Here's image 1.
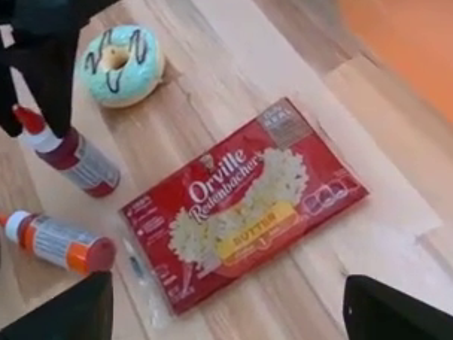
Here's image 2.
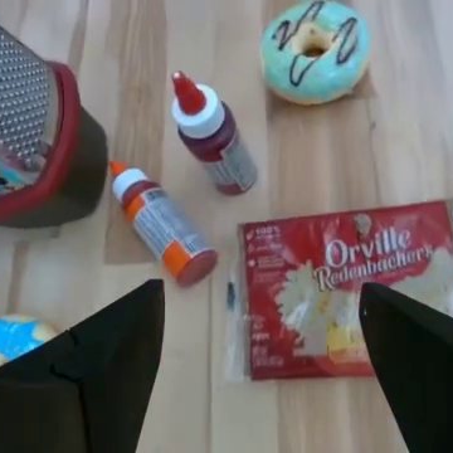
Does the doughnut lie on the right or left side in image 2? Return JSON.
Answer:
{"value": "right"}
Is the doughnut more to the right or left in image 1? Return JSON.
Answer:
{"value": "left"}
